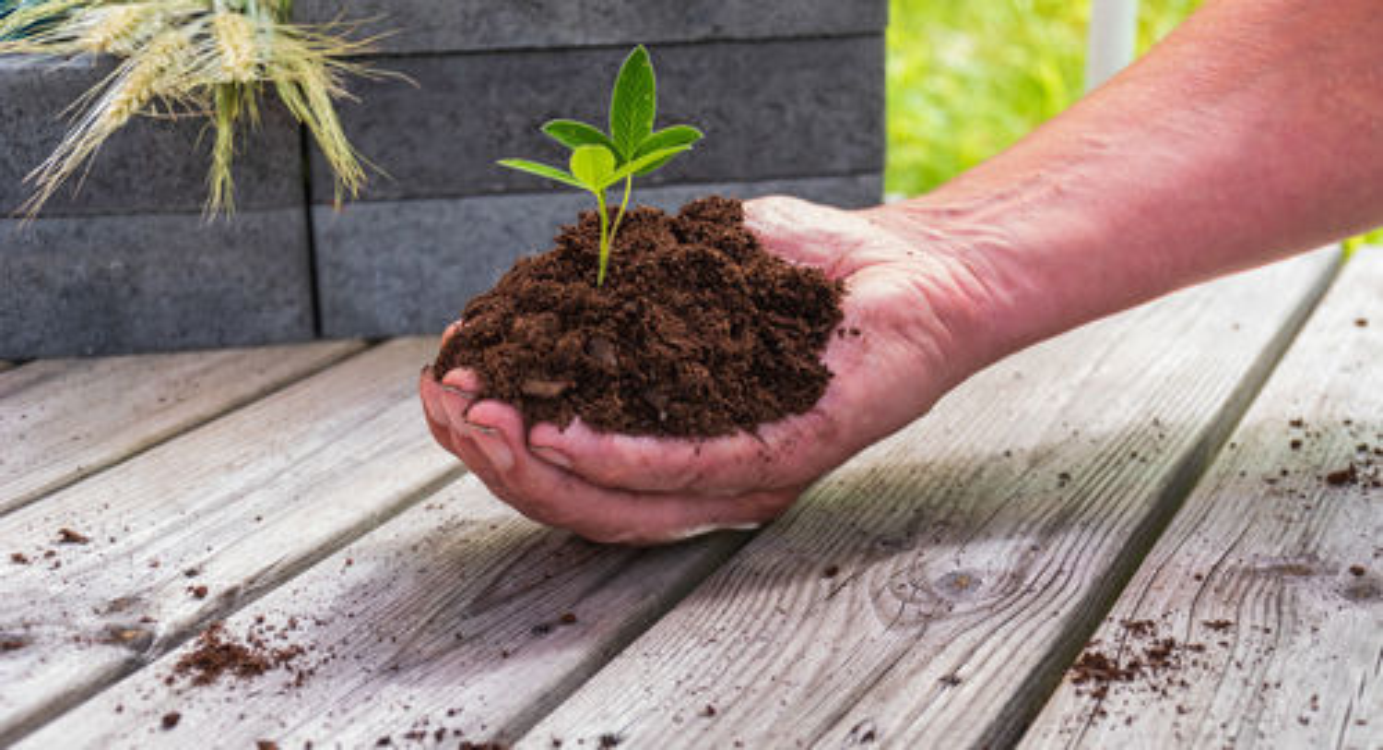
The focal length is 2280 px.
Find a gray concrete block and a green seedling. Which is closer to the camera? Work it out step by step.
Gray concrete block: at (695, 87), depth: about 91.6 cm
Green seedling: at (615, 148), depth: about 67.4 cm
Depths: 67.4 < 91.6
Closer: green seedling
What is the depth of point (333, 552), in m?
0.703
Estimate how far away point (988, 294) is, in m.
0.718
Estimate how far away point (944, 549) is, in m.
0.689
